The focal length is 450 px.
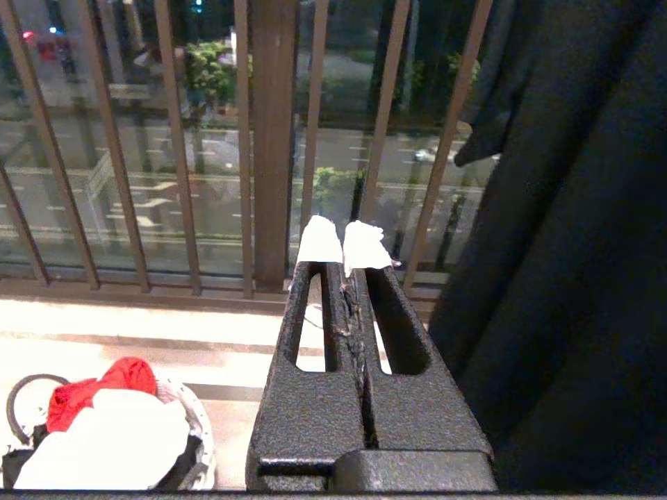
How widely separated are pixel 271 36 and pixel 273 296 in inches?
24.20

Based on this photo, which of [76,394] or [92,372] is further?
[92,372]

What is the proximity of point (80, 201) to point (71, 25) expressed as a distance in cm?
37.4

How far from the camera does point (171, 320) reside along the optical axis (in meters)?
1.101

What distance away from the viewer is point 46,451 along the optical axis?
2.399 feet

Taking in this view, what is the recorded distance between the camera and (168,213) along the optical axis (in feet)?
3.229

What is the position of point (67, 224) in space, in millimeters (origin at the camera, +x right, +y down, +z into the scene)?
(-607, -58, 989)

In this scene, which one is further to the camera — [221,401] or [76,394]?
[221,401]

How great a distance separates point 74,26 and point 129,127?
0.186 m

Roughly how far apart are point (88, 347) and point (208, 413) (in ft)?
1.185

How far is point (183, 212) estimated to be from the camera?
38.19 inches

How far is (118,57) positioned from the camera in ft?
2.467

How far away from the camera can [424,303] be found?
1.164 m

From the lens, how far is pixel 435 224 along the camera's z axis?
1011mm

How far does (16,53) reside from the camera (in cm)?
73.2

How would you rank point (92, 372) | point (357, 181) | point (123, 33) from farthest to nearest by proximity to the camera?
point (92, 372)
point (357, 181)
point (123, 33)

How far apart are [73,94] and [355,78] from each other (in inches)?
20.01

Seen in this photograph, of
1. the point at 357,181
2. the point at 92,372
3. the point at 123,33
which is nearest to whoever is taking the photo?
the point at 123,33

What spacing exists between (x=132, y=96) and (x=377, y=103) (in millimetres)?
444

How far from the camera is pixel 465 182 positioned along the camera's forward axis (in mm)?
943

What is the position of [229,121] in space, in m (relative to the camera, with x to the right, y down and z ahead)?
(-0.196, -0.243, 0.842)

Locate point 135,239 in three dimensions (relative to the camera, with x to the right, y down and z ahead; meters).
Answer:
(-0.453, -0.023, 1.009)

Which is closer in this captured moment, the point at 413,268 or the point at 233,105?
the point at 233,105
